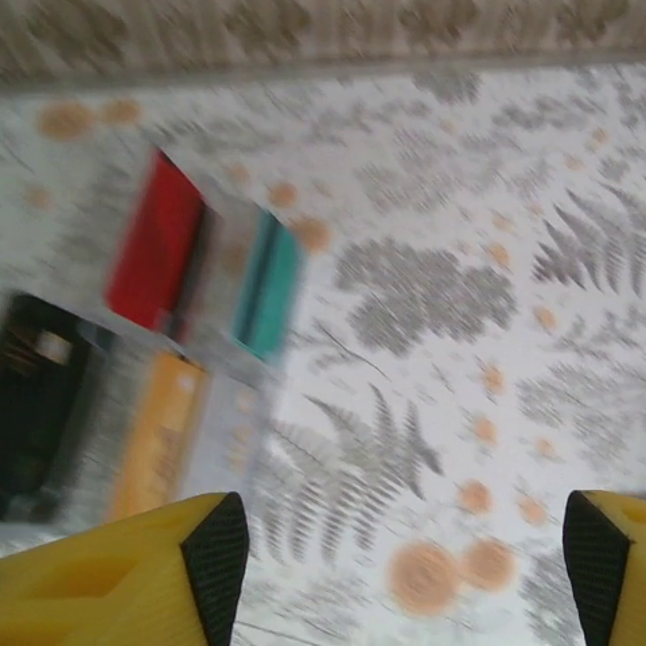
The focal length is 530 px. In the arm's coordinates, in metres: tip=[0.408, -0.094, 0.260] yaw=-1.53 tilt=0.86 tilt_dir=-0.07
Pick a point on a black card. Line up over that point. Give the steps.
Black card: at (27, 405)
Spot straight below the gripper: (355, 537)
Offset right in the picture ≈ -0.142 m
Offset up in the picture ≈ 0.051 m
Picture right, in the arm's axes = (cos(yaw), sin(yaw)) = (cos(-1.53), sin(-1.53)) = (0.041, -0.999)
Picture up, in the arm's axes = (-sin(yaw), cos(yaw)) = (0.999, 0.041)
Move = offset right * picture right + offset up * picture up = -0.142 * (0.041, -0.999) + 0.051 * (0.999, 0.041) = (0.045, 0.144) m
Goal = tip + move = (0.408, -0.094) + (0.045, 0.144) = (0.453, 0.050) m
Length of the move = sqrt(0.045^2 + 0.144^2) = 0.151 m
Lined up to begin with (within 0.02 m)? 0.151 >= 0.02, so no
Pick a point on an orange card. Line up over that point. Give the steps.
Orange card: at (159, 434)
Spot straight below the gripper: (355, 537)
Offset right in the picture ≈ -0.097 m
Offset up in the picture ≈ 0.045 m
Picture right, in the arm's axes = (cos(yaw), sin(yaw)) = (cos(-1.53), sin(-1.53)) = (0.041, -0.999)
Picture up, in the arm's axes = (-sin(yaw), cos(yaw)) = (0.999, 0.041)
Move = offset right * picture right + offset up * picture up = -0.097 * (0.041, -0.999) + 0.045 * (0.999, 0.041) = (0.041, 0.099) m
Goal = tip + move = (0.408, -0.094) + (0.041, 0.099) = (0.449, 0.005) m
Length of the move = sqrt(0.041^2 + 0.099^2) = 0.107 m
Lined up to begin with (within 0.02 m)? 0.107 >= 0.02, so no
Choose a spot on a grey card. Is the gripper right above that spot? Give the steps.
Grey card: at (222, 436)
Spot straight below the gripper: (355, 537)
Offset right in the picture ≈ -0.074 m
Offset up in the picture ≈ 0.050 m
Picture right, in the arm's axes = (cos(yaw), sin(yaw)) = (cos(-1.53), sin(-1.53)) = (0.041, -0.999)
Picture up, in the arm's axes = (-sin(yaw), cos(yaw)) = (0.999, 0.041)
Move = offset right * picture right + offset up * picture up = -0.074 * (0.041, -0.999) + 0.050 * (0.999, 0.041) = (0.047, 0.076) m
Goal = tip + move = (0.408, -0.094) + (0.047, 0.076) = (0.455, -0.018) m
Length of the move = sqrt(0.047^2 + 0.076^2) = 0.089 m
Lined up (within 0.02 m)? 0.089 >= 0.02, so no
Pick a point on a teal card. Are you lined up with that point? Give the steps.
Teal card: at (267, 285)
Spot straight below the gripper: (355, 537)
Offset right in the picture ≈ -0.057 m
Offset up in the picture ≈ 0.141 m
Picture right, in the arm's axes = (cos(yaw), sin(yaw)) = (cos(-1.53), sin(-1.53)) = (0.041, -0.999)
Picture up, in the arm's axes = (-sin(yaw), cos(yaw)) = (0.999, 0.041)
Move = offset right * picture right + offset up * picture up = -0.057 * (0.041, -0.999) + 0.141 * (0.999, 0.041) = (0.139, 0.063) m
Goal = tip + move = (0.408, -0.094) + (0.139, 0.063) = (0.547, -0.031) m
Length of the move = sqrt(0.139^2 + 0.063^2) = 0.153 m
Lined up (within 0.02 m)? 0.153 >= 0.02, so no
